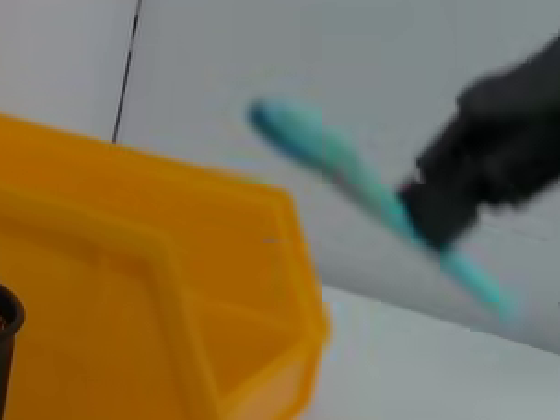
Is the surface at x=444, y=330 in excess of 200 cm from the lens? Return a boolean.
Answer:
false
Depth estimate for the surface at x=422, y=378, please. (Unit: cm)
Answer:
Around 68.1 cm.
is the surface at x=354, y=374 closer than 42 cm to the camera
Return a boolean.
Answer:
false
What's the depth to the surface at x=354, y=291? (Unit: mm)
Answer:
Estimated at 870 mm.
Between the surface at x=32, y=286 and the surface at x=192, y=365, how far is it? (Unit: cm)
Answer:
Roughly 7.1 cm in a straight line.
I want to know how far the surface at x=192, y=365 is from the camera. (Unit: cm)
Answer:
Looks like 40.6 cm.
